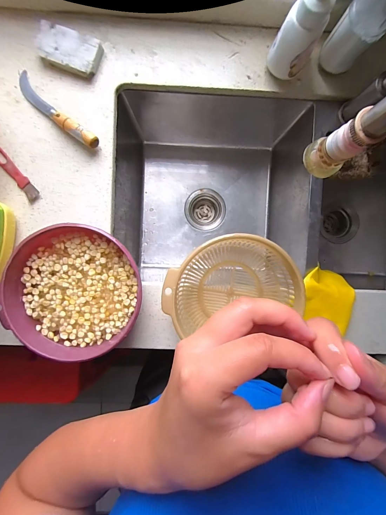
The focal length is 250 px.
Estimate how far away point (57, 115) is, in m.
0.410
